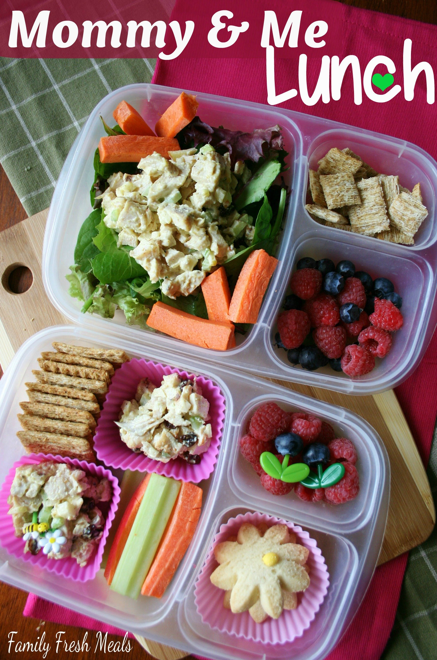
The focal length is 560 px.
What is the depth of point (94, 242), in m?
0.354
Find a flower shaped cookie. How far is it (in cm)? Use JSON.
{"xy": [261, 570], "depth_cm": 34.0}
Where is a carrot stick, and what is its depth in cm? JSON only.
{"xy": [174, 540], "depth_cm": 34.9}
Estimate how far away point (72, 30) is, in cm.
43.8
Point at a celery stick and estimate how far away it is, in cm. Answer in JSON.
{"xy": [146, 534], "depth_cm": 34.9}
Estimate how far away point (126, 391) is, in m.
0.376
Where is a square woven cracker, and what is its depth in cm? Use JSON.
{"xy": [370, 208], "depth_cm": 36.8}
